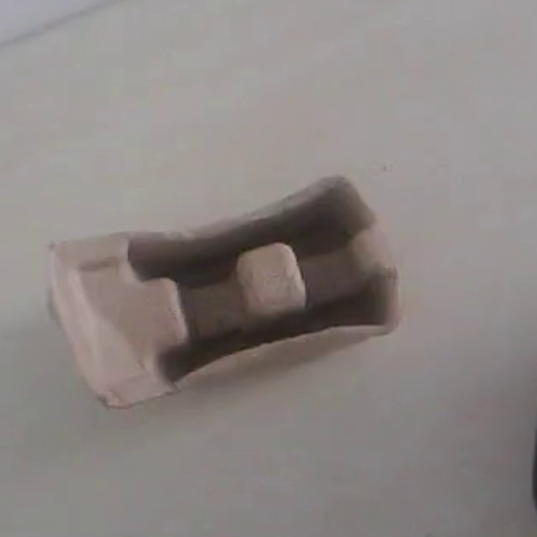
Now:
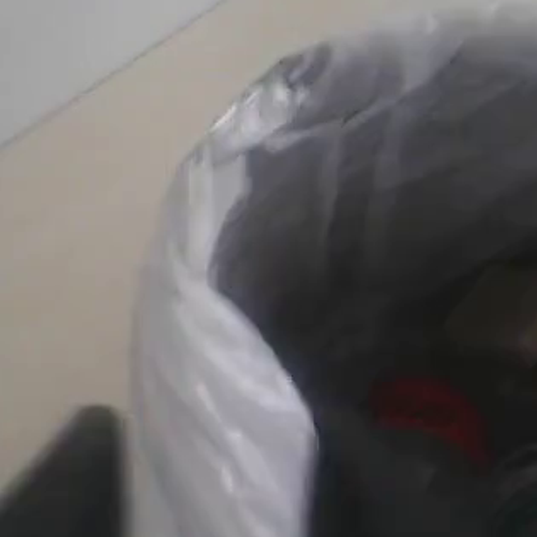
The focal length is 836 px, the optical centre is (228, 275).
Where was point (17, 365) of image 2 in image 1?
[467, 153]
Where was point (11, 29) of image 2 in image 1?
out of view
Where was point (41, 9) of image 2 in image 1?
out of view
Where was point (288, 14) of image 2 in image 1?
out of view
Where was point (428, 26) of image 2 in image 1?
out of view
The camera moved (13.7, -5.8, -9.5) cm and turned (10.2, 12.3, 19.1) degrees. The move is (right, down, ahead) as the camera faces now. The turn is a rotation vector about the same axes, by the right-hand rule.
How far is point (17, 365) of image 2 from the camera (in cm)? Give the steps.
In image 1: (467, 153)
Lens distortion: small
Corrected for the turn = (467, 153) rotated by (-10.2, -12.3, -19.1) degrees = (256, 263)
Disparity in x = 256 − 17 = 239 px
Pixels from centre = 256 − 228 = 28 px
Depth = (focal length × move right − pixels from centre × move ahead) / disparity = (836 × 13.7 − 28 × (-9.5)) / 239 = (11453.2 − (-266)) / 239 = 11719.2 / 239 = 49.0 cm
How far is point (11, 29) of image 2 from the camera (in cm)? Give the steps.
In image 1: out of view, so can't triangulate
Estimated depth ≈ 49.4 cm
